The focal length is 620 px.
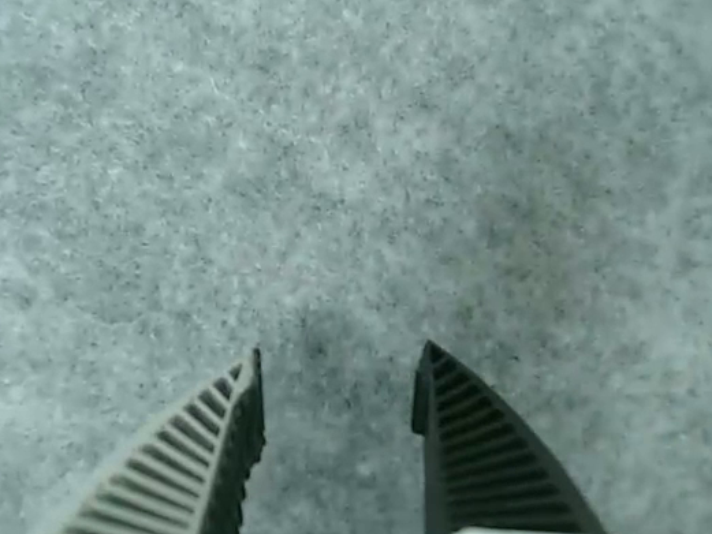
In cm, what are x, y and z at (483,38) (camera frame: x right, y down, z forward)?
(3.4, -6.1, 16.8)

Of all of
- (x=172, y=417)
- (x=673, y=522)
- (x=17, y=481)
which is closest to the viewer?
(x=172, y=417)

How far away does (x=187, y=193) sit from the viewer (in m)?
0.150

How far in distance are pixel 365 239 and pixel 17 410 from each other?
0.092 meters

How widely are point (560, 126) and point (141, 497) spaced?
0.139m

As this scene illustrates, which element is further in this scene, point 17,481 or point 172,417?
point 17,481

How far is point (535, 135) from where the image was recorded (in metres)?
0.168

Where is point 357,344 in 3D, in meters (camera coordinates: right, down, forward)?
(0.000, 0.020, 0.154)

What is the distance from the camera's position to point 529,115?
0.553ft

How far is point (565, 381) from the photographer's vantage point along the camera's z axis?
6.46 inches

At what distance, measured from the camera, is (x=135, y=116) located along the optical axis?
0.149 metres

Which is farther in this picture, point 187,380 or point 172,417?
point 187,380

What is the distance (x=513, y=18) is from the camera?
0.170 m

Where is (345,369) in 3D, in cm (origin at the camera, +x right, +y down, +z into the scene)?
(-0.3, 2.6, 15.3)

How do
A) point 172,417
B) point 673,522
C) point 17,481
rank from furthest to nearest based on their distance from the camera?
point 673,522 → point 17,481 → point 172,417

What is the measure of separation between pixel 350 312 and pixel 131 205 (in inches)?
2.33

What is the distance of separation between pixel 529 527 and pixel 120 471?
0.060 m

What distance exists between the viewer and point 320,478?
0.150m

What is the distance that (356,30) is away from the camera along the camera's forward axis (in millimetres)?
162

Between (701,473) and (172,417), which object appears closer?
(172,417)

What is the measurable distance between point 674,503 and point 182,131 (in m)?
0.161

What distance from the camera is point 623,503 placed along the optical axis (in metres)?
0.164

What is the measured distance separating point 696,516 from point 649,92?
11.7 centimetres
